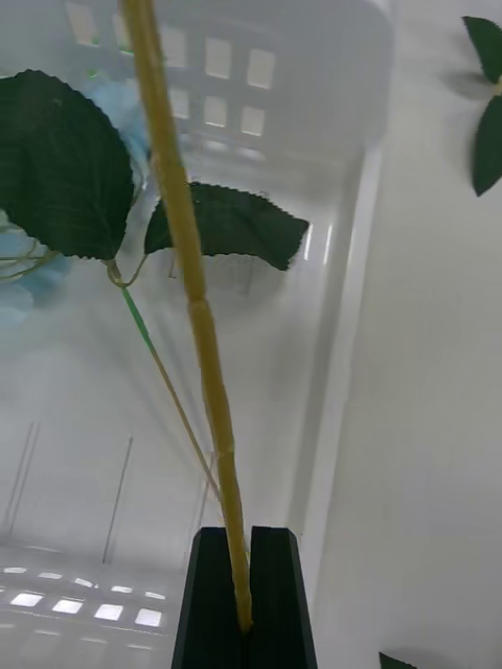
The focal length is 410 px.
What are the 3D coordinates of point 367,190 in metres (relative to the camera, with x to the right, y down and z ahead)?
(0.077, -0.093, 0.263)

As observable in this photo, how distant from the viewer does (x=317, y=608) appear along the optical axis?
0.836 ft

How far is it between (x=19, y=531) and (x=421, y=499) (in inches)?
9.95

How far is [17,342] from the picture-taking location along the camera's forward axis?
0.26 metres

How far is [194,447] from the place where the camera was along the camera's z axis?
0.26 m

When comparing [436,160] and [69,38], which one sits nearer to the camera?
[69,38]

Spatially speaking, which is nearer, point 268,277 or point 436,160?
point 268,277

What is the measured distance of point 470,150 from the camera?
31.7 centimetres

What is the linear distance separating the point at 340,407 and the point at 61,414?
17.2 centimetres

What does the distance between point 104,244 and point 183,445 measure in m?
0.13

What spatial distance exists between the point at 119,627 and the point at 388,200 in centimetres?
32.9

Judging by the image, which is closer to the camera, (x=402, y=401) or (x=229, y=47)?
(x=229, y=47)

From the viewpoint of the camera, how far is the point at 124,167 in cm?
22.0

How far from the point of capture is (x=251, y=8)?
0.643ft

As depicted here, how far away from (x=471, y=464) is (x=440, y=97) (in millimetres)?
281

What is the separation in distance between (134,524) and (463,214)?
316mm

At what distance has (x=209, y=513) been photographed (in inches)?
9.89

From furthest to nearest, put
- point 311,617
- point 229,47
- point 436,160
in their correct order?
point 436,160 → point 311,617 → point 229,47

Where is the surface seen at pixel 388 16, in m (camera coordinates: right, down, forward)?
(0.066, -0.151, 0.192)

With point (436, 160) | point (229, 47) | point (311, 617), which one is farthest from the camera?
point (436, 160)

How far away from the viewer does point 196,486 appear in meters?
0.25

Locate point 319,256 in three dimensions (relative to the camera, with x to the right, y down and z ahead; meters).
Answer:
(0.049, -0.054, 0.286)

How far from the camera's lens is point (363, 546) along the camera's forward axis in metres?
0.26
